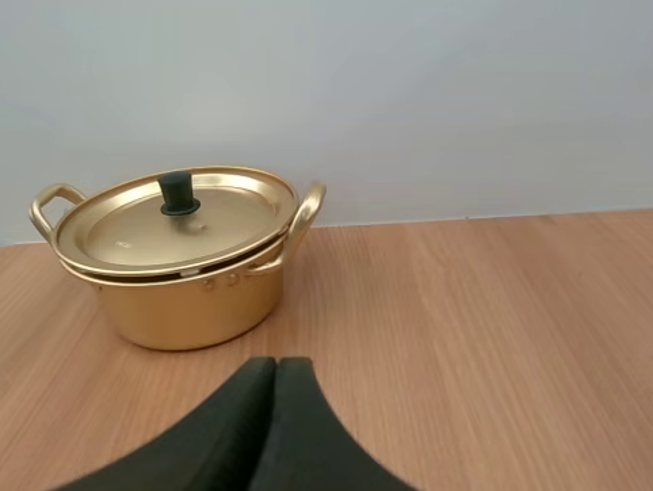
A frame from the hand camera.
how far away is the pot near x=180, y=289 from the camera in this shot
(Unit: millimeters) 320
What's the z-distance of the spot at pixel x=316, y=484 from the camera? (Unit: millimeters) 62
What's the z-distance of the spot at pixel x=516, y=186 from the camera? (Unit: millimeters) 485
Let me know the depth of the spot at pixel x=115, y=271. (Unit: millimeters) 308
Which is the far one, the spot at pixel x=228, y=33 or the spot at pixel x=188, y=327? spot at pixel x=228, y=33
